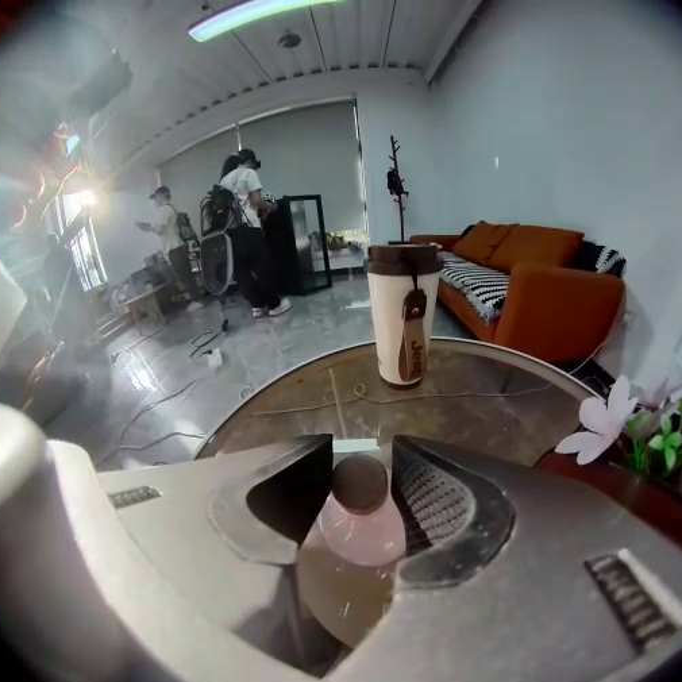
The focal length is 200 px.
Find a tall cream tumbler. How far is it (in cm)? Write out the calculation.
Pixel: (401, 312)
Endpoints: (372, 315), (434, 315)
Span in pixels = 434 - 372 = 62 px
True span ≈ 6.9 cm
Depth = focal length · true span / span in pixels = 200 · 6.9 / 62 = 22.3 cm
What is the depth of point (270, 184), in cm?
237.3
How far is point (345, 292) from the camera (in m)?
2.21
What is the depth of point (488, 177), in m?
1.36
